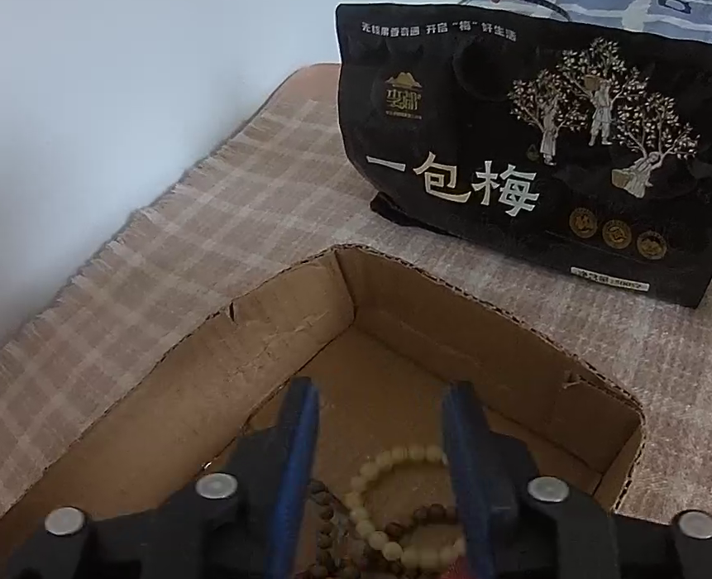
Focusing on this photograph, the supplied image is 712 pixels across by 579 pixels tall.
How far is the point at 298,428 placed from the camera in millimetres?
96

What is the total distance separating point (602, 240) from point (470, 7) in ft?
0.454

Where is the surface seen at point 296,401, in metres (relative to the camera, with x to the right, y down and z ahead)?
(-0.012, 0.023, 0.104)

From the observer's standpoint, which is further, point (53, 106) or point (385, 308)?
point (53, 106)

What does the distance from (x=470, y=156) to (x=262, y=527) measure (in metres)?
0.242

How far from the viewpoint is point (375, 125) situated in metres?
0.298

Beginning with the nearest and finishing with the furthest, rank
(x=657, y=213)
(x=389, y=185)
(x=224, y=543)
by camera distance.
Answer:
(x=224, y=543)
(x=657, y=213)
(x=389, y=185)

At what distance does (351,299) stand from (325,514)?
0.366 feet

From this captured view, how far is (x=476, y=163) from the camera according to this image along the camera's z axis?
27.3cm

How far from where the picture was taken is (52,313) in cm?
35.0

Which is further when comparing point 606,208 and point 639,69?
point 606,208

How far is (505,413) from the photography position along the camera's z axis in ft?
0.727

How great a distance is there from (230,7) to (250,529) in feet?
1.589

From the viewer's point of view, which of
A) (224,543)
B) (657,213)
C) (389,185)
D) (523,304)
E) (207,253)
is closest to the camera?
(224,543)

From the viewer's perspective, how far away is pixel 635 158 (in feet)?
0.702

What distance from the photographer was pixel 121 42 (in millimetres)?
358

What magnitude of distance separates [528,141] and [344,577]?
22.7cm

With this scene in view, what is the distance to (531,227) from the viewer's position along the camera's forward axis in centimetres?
27.3

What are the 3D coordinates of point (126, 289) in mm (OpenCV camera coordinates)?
(-170, 1, 353)

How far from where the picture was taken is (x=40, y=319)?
0.348 metres

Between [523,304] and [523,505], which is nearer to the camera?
[523,505]

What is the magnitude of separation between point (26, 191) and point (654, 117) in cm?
42.3

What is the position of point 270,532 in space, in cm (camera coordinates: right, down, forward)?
(-1.3, 3.8, 7.3)
